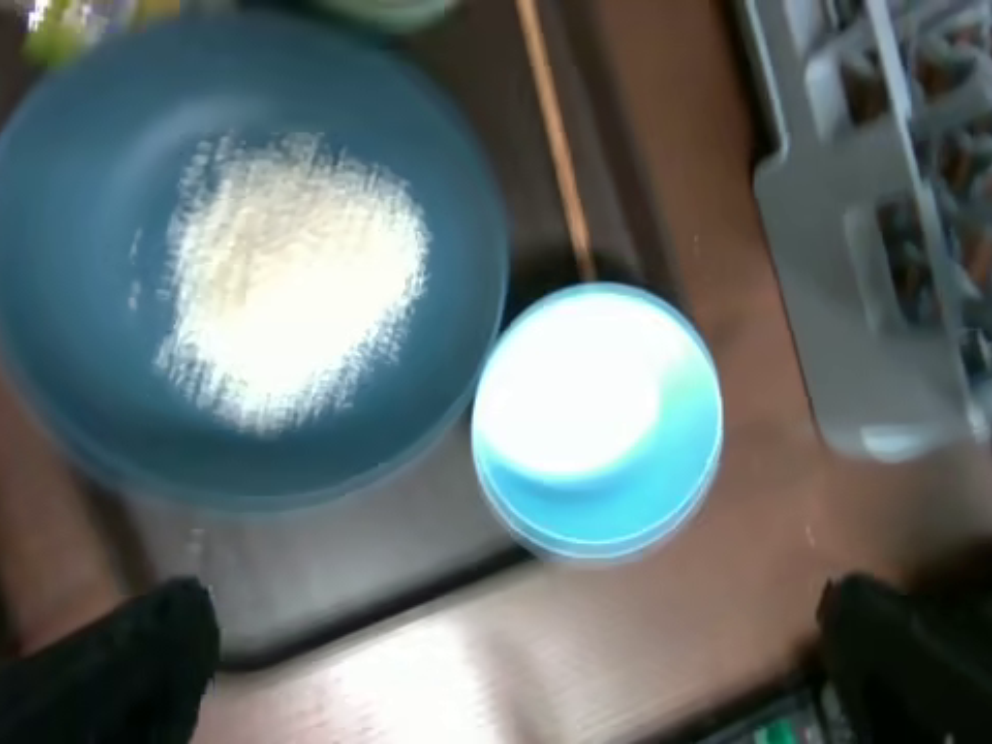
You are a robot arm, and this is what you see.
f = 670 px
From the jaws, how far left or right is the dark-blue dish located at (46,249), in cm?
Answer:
It's 19.3 centimeters to the left.
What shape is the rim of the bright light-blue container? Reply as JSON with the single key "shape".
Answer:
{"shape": "round"}
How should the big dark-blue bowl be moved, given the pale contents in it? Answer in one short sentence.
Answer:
Grip it firmly and keep it level so the contents don't spill.
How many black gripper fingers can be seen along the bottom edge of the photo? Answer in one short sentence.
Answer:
Two black gripper fingers can be seen.
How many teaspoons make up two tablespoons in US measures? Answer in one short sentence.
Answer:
Two US tablespoons equal six teaspoons.
